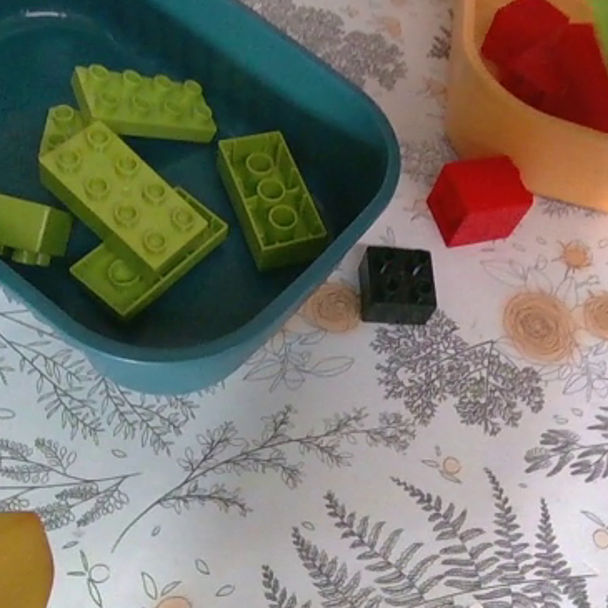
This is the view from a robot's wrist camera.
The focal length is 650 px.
Direction in the image for moving the orange tub at [553, 150] to the black brick at [397, 284]? Answer up or down.
down
With the black brick at [397, 284] as the goal, is the required motion of the orange tub at [553, 150] to the left or to the right in the image?
left
Which horizontal direction must the red brick at [478, 200] itself travel to be centred in the picture?
left
